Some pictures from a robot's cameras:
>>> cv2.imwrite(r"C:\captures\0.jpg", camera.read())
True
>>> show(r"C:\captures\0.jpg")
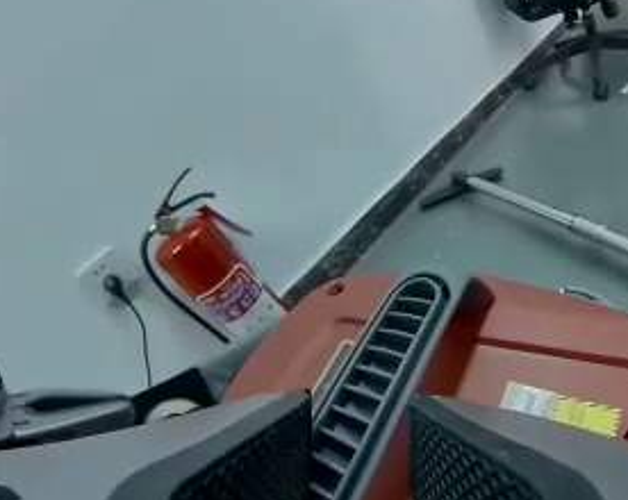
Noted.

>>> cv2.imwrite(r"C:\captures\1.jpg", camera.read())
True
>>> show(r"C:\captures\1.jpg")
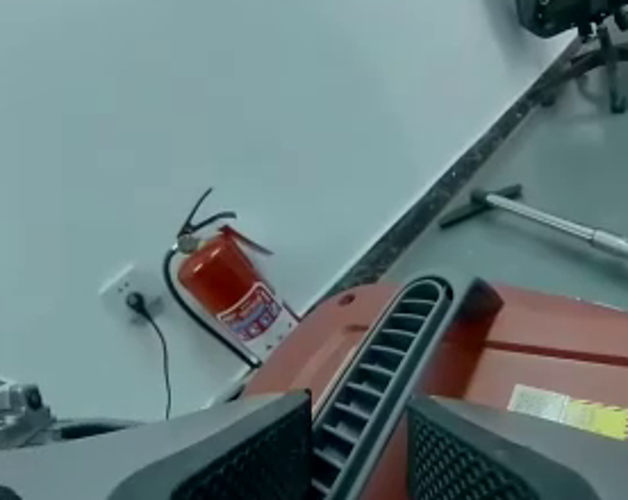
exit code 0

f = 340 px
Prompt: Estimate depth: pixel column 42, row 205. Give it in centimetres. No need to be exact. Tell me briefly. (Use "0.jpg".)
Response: Roughly 54 cm.

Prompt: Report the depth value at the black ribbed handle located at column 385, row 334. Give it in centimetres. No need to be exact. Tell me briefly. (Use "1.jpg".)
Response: About 12 cm from the camera.

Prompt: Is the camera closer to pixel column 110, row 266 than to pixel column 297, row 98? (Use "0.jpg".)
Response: Yes.

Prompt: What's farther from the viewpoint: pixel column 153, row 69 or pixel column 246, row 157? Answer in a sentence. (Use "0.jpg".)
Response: Pixel column 246, row 157 is deeper.

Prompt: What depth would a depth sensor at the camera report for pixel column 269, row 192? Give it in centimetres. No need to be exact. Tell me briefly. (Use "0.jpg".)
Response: Looks like 78 cm.

